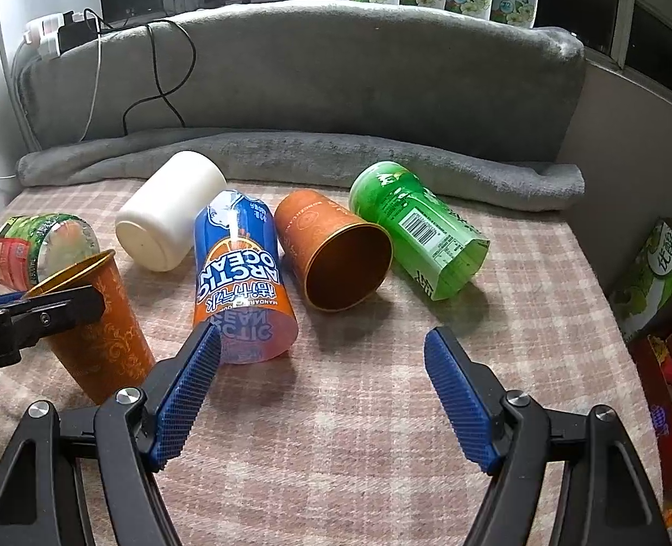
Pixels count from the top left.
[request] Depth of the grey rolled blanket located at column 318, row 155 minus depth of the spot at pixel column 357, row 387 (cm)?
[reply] 13.3 cm
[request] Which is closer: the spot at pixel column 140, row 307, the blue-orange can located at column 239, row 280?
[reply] the blue-orange can located at column 239, row 280
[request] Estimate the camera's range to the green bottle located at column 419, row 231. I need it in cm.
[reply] 23.6 cm
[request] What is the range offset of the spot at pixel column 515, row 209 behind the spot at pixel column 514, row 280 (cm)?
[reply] 5.8 cm
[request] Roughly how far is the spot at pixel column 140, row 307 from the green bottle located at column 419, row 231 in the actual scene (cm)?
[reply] 23.0 cm
